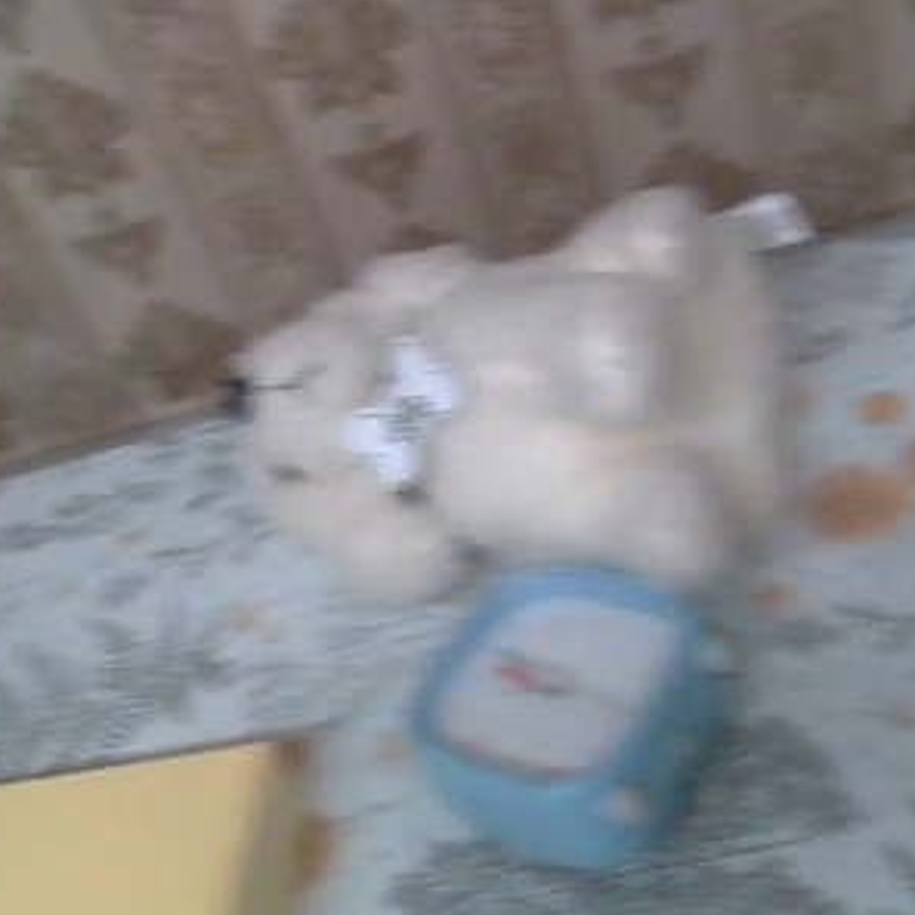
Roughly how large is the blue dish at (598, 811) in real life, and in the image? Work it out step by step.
Actual size ≈ 9.5 cm
Edge pixels: (506, 846), (635, 578)
Apparent size = √((635 - 506)² + (846 - 578)²) = 297 px
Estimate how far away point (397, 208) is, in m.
0.614
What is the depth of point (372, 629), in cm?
48.9
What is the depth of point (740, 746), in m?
0.398
